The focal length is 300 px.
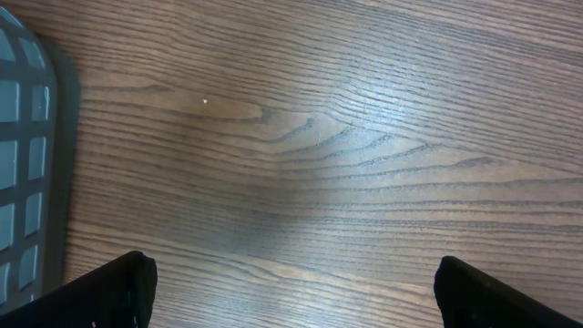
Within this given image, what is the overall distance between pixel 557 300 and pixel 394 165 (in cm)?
19.2

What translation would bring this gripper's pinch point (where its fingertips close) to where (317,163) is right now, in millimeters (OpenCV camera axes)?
(20, -35, 141)

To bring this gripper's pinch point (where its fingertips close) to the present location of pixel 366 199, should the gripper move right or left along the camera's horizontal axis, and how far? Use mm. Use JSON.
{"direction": "right", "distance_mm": 61}

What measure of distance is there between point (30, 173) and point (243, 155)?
5.25 inches

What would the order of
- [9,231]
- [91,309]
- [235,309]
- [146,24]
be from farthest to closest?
[235,309] → [146,24] → [9,231] → [91,309]

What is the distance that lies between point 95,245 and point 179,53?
173 millimetres

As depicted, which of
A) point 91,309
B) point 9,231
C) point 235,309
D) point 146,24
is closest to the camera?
point 91,309

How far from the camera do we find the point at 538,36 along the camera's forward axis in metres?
0.223

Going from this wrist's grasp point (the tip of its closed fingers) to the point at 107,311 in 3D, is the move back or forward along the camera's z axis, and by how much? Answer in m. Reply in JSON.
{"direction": "back", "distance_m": 0.018}

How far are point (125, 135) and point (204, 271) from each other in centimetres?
12.8

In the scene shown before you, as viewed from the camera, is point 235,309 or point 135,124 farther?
point 235,309

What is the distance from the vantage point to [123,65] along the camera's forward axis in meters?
0.223

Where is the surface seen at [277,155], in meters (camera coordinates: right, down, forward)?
(-0.012, -0.008, 0.235)

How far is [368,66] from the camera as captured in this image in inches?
8.87

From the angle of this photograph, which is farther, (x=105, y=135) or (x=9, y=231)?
(x=105, y=135)

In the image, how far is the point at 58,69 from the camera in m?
0.223

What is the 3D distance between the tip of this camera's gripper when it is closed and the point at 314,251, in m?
0.158

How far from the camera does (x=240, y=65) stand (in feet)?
0.736

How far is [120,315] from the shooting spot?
0.082 m

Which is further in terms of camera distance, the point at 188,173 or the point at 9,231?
the point at 188,173

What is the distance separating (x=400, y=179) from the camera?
9.41 inches

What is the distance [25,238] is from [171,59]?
15.1cm

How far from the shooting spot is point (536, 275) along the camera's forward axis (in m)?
0.253

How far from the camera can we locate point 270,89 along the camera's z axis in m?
0.227

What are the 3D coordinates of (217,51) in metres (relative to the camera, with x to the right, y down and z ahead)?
(-0.057, -0.086, 0.223)

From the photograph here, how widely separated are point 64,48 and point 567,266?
17.57 inches

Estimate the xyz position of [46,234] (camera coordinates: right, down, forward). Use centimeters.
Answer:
(-17.1, 4.8, 20.3)
